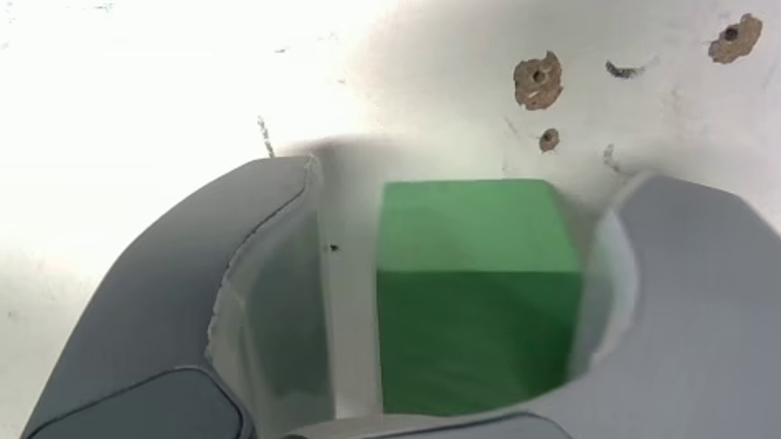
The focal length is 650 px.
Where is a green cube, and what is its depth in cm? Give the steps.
Position in the image: (474, 294)
Opposite edges: (377, 297), (580, 297)
Size in pixels = 580 - 377 = 203 px
Physical size ≈ 3.8 cm
Distance from the camera = focal length * physical size / size in pixels = 650 * 3.8 / 203 = 12.2 cm
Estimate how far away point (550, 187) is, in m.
0.151
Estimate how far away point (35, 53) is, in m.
0.154
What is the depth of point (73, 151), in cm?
16.6
